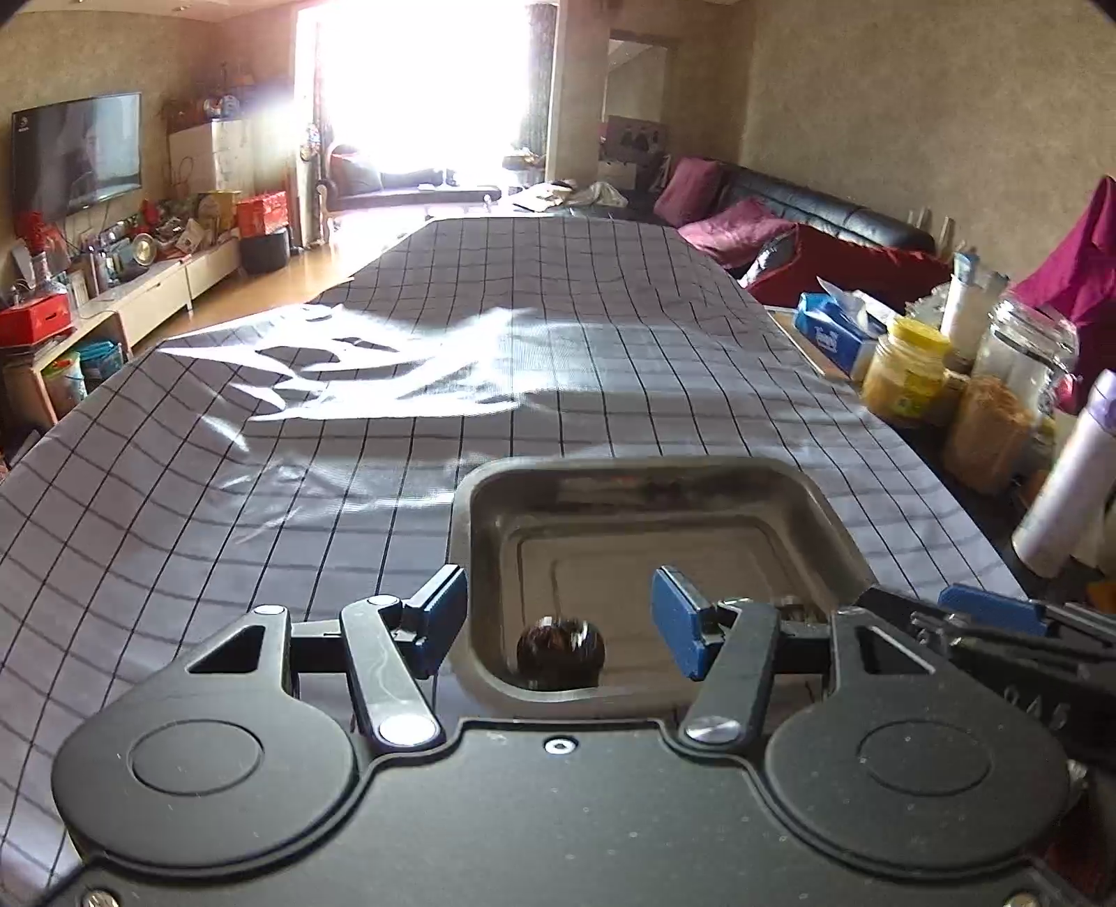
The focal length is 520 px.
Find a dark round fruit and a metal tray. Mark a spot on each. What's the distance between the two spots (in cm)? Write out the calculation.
Dark round fruit: at (559, 645), depth ≈ 24.1 cm
Metal tray: at (628, 471), depth ≈ 35.6 cm
Gap across the image ≈ 9.3 cm
Depth gap = 35.6 - 24.1 = 11.5 cm
Total distance = √(gap across the image² + depth gap²) = √(9.3² + 11.5²) = 14.8 cm
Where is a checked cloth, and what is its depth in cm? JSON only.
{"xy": [487, 335], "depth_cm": 56.6}
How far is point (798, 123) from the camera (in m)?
2.307
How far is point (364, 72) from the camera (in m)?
3.309
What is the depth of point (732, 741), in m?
0.057
